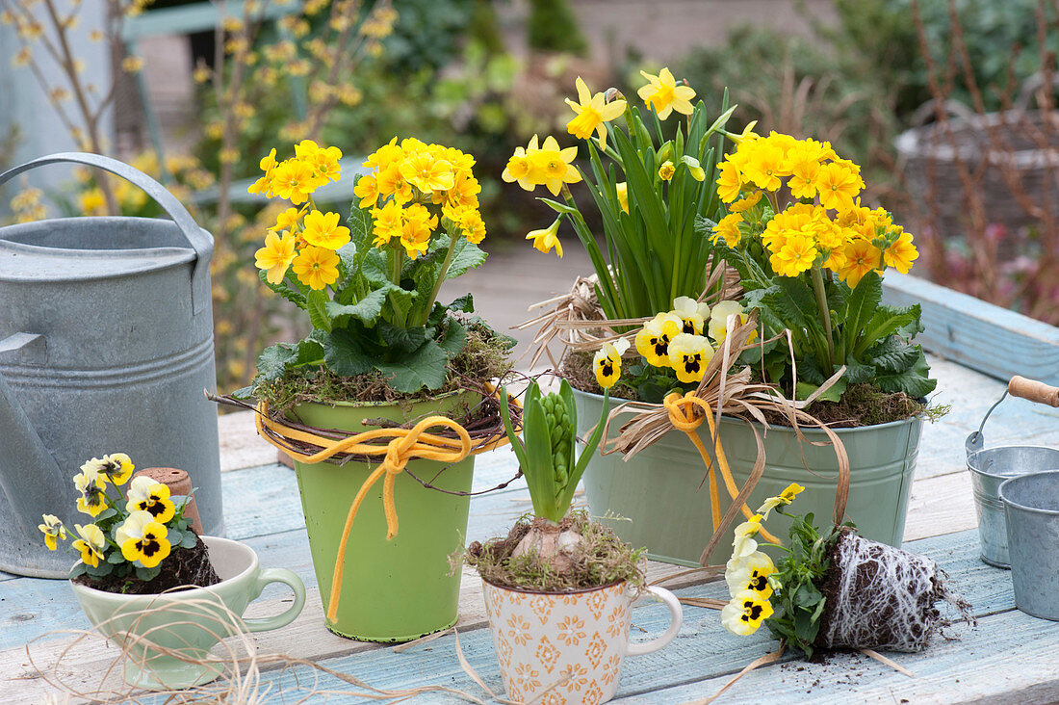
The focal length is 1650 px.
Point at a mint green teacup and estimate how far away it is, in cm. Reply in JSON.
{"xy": [188, 619], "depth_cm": 94.3}
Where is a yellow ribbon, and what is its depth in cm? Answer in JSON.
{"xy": [388, 466], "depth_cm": 94.6}
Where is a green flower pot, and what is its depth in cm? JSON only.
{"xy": [682, 488], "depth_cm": 108.9}
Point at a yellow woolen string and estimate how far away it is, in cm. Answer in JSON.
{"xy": [689, 428], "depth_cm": 104.2}
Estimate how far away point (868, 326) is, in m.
1.06
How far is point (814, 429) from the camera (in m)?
1.03
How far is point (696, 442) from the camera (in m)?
1.05
